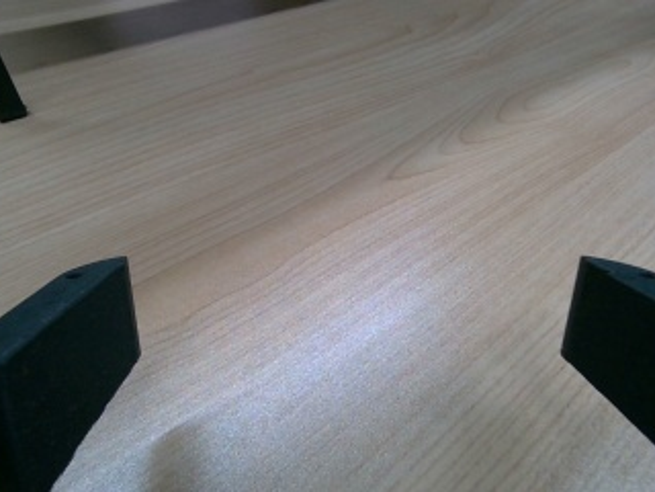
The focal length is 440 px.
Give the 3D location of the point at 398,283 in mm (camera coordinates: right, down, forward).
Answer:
(31, 17, 202)

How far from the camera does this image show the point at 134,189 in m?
0.25

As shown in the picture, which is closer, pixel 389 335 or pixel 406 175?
pixel 389 335

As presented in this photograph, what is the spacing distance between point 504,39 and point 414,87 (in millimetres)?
159

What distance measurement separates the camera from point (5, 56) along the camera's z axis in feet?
1.30

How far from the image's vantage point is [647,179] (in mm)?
268

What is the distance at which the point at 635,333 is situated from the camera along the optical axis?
0.08m

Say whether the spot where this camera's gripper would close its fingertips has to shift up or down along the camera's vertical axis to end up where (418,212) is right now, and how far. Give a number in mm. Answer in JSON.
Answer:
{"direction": "up", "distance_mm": 24}

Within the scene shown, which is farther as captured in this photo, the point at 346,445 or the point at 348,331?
the point at 348,331

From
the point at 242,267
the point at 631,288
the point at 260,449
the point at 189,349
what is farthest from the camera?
the point at 242,267

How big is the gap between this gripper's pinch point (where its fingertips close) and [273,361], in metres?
0.07

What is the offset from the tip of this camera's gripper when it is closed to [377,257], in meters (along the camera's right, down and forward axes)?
(0.019, -0.001, 0.101)

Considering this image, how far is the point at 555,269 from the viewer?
0.695ft

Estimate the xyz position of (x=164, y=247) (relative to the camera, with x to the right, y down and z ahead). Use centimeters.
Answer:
(-8.0, 0.1, 21.3)

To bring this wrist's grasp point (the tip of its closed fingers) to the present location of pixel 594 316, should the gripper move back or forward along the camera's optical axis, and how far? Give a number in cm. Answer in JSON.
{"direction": "back", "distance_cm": 2.2}

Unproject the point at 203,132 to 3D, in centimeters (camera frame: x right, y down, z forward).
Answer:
(-8.5, -7.7, 29.7)

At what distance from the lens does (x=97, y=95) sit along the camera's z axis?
33.7 centimetres

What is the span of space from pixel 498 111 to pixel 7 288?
1.058 ft

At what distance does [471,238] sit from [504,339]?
0.197 feet

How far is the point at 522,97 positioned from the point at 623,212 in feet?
0.46

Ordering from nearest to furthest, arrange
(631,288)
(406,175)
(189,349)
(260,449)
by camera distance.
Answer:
(631,288), (260,449), (189,349), (406,175)

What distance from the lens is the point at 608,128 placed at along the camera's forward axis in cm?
31.3

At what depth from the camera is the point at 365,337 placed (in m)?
0.18

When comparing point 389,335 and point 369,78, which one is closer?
point 389,335

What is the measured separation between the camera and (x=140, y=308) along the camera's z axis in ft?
0.60

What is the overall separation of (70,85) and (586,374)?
0.40 meters

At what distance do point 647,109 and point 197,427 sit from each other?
37.2 cm
